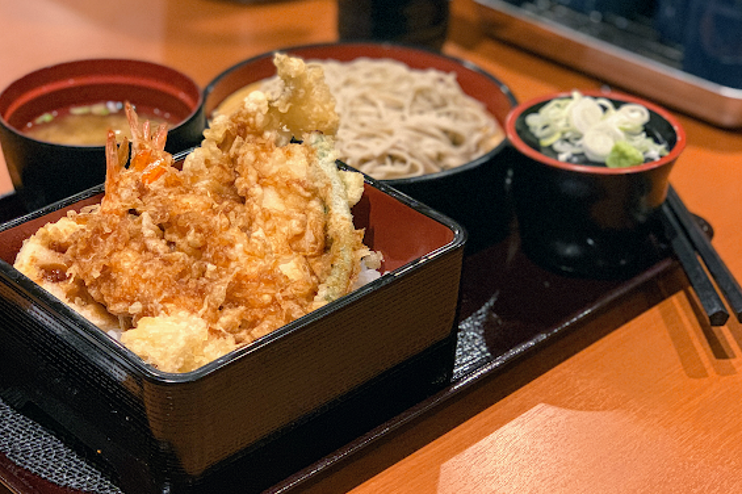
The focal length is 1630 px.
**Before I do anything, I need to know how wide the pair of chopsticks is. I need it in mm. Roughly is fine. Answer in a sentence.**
The estimated width of the pair of chopsticks is 18 mm.

